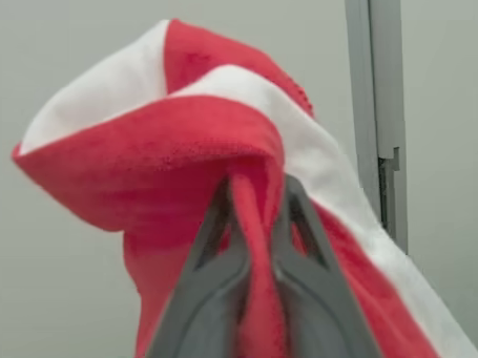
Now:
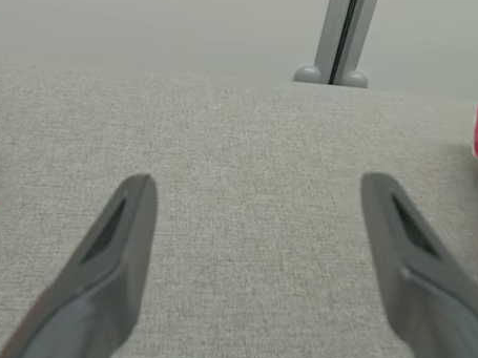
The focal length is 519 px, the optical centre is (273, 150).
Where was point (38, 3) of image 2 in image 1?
out of view
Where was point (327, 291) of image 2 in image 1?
out of view
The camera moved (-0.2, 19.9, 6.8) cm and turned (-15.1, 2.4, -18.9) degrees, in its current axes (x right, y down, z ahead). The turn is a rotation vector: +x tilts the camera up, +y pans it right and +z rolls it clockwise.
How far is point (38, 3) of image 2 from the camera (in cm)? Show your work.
Match in image 1: out of view, so can't triangulate
Depth: about 67.1 cm
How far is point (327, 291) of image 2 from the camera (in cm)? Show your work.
Match in image 1: out of view, so can't triangulate
Depth: about 23.1 cm
